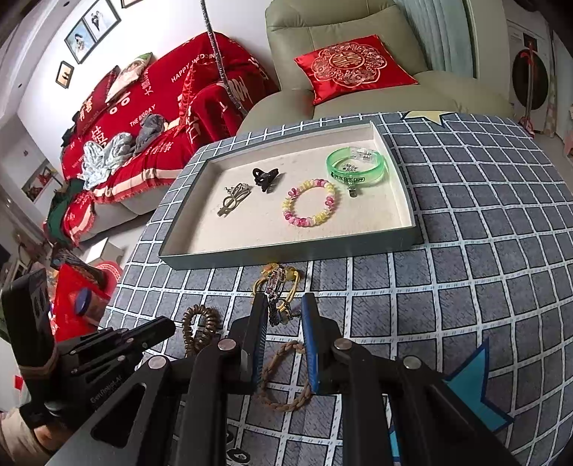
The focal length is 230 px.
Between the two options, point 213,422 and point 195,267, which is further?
point 195,267

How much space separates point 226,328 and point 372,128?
330 mm

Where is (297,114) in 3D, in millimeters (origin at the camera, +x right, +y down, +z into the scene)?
(35, -375, 662)

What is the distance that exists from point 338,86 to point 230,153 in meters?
0.58

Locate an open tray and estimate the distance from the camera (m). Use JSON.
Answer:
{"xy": [289, 255], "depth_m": 0.221}

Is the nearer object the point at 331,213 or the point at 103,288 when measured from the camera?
the point at 331,213

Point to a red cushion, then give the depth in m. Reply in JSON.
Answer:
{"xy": [354, 66], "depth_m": 0.684}

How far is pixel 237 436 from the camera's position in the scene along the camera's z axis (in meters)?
0.14

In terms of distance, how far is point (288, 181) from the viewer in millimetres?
312

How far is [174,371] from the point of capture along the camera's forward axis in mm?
64

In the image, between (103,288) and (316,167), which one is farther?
(103,288)

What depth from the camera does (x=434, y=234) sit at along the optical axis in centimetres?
19.7

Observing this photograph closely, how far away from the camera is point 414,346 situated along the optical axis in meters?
0.14

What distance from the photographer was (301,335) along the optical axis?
0.599 ft

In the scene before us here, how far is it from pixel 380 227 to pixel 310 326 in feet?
0.54

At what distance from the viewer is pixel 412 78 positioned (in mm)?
626

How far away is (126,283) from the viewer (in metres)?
0.31

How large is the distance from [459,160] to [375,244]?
0.669ft

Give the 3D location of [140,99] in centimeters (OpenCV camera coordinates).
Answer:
(-108.4, -101.9, 125.1)
